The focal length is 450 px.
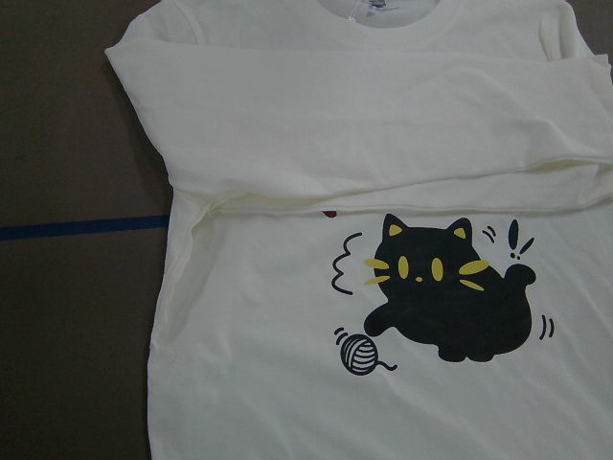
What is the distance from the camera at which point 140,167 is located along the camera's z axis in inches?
14.20

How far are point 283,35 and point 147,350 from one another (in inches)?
11.82

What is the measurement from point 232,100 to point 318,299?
0.616 ft

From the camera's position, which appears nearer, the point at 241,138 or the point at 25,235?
the point at 25,235

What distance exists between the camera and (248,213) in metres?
0.365

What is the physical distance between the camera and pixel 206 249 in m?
0.351

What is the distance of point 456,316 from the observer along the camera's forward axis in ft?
1.230

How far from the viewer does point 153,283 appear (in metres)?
0.339

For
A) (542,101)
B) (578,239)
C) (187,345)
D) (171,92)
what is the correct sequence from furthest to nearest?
(542,101)
(578,239)
(171,92)
(187,345)

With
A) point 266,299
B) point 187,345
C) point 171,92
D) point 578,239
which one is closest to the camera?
point 187,345

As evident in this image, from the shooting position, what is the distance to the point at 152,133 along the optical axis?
36.5 centimetres

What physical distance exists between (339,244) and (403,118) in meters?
0.141

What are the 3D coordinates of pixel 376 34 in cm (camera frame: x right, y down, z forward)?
(6.9, -19.4, 43.7)

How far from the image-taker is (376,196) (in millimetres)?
390

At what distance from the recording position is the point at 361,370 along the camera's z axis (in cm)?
34.6

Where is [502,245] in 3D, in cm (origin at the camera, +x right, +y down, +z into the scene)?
(17.6, 1.2, 40.0)

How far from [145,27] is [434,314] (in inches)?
13.88

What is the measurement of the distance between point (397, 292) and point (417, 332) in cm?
3.5

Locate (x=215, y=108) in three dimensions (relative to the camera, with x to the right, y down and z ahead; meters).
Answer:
(-0.078, -0.107, 0.384)

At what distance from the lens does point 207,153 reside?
37.1 centimetres

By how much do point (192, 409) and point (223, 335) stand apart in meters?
0.055

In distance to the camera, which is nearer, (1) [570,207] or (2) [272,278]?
(2) [272,278]

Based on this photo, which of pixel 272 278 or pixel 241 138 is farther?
pixel 241 138
